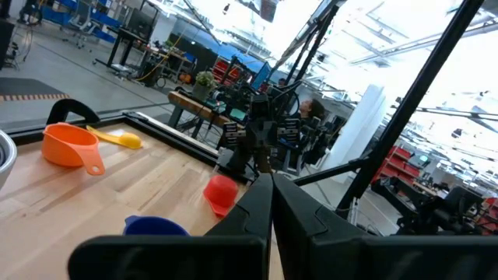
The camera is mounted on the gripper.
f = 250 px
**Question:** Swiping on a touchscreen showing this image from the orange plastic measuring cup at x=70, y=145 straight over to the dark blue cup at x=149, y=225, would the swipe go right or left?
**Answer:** Right.

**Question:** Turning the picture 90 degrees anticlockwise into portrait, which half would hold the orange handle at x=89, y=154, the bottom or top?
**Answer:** Bottom.

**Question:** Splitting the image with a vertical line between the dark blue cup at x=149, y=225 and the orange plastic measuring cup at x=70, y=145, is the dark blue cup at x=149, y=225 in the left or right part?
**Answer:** Right.

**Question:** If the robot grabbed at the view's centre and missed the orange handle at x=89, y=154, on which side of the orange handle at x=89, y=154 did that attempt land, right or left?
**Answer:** Right.

